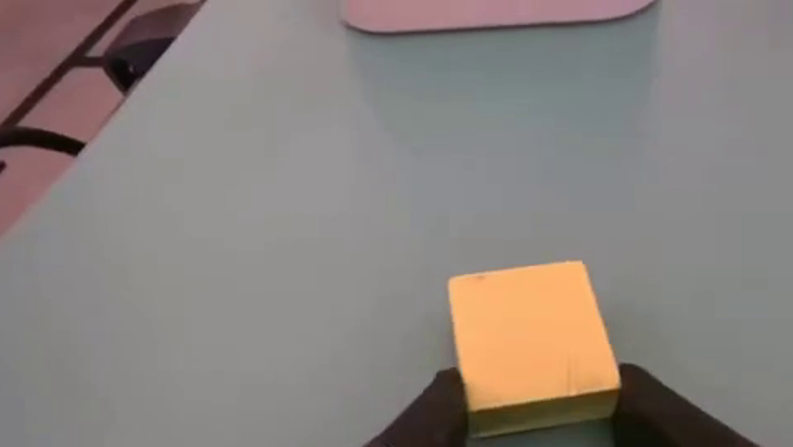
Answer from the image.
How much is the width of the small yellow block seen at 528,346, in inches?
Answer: A grasp on the small yellow block seen at 528,346 requires a jaw opening of about 1.1 inches.
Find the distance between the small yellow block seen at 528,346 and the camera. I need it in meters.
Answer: The estimated depth of the small yellow block seen at 528,346 from the camera is 0.104 meters.
